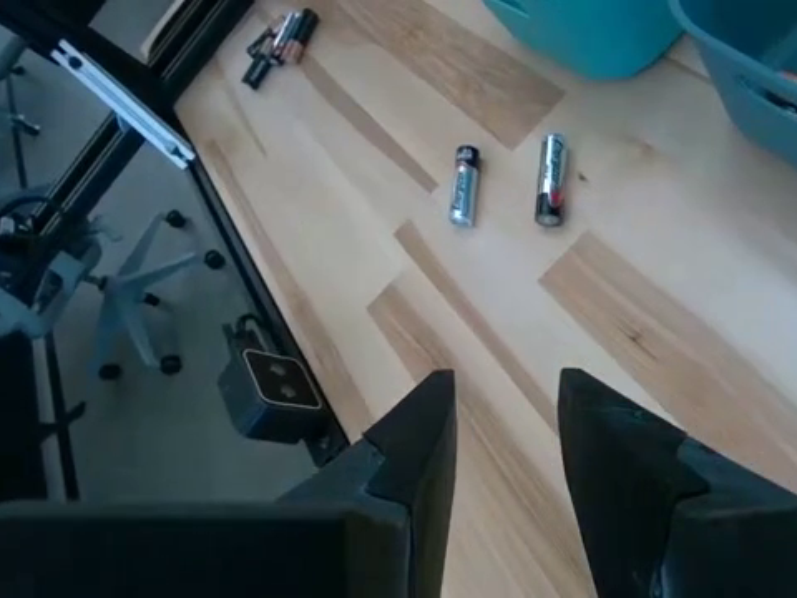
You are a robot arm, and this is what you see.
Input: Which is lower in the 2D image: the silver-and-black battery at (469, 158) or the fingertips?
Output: The fingertips are lower in the 2D image.
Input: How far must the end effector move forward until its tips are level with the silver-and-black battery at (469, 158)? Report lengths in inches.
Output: Looks like 9.3in.
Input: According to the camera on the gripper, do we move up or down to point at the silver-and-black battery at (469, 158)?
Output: Up, toward the silver-and-black battery at (469, 158).
